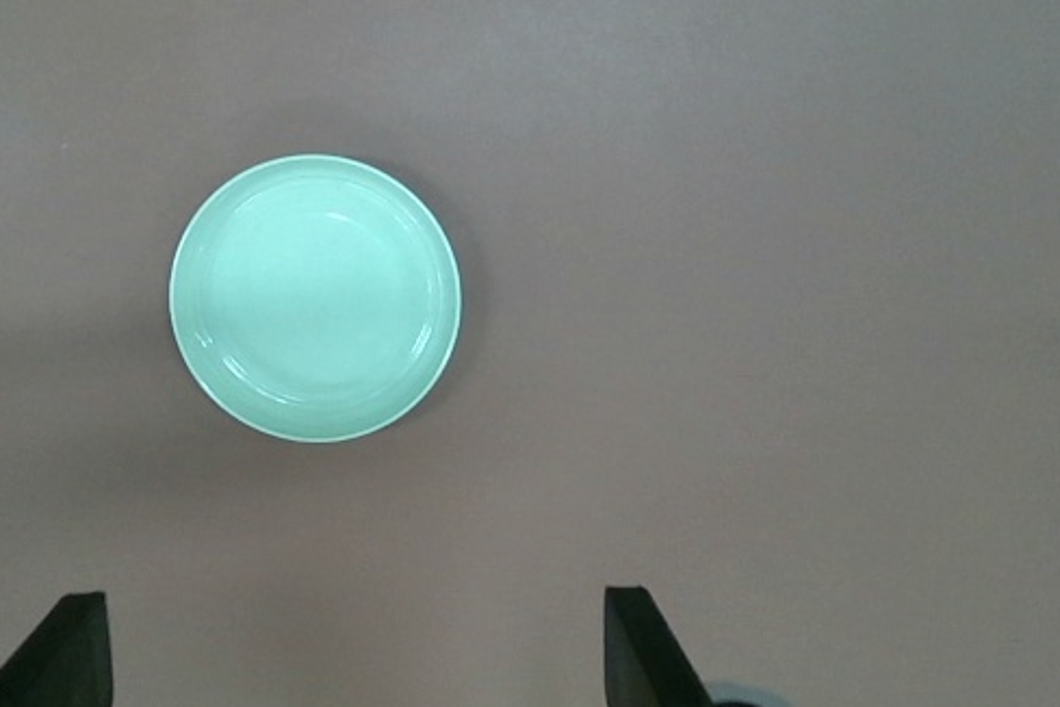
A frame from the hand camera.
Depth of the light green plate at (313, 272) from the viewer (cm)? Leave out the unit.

59.0

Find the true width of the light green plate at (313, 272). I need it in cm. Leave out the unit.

19.8

